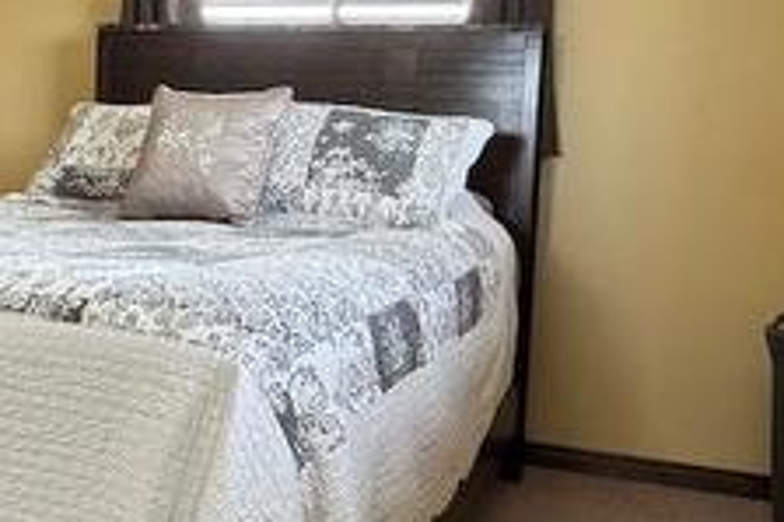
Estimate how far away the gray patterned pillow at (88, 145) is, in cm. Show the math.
Edge pixels: (27, 191), (149, 106)
True span: about 45.3 cm
Span in the image = sqrt((149 - 27)^2 + (191 - 106)^2) = 149 px
Focal length: about 1020 px
Distance from the camera = focal length * true span / span in the image = 1020 * 45.3 / 149 = 310.1 cm
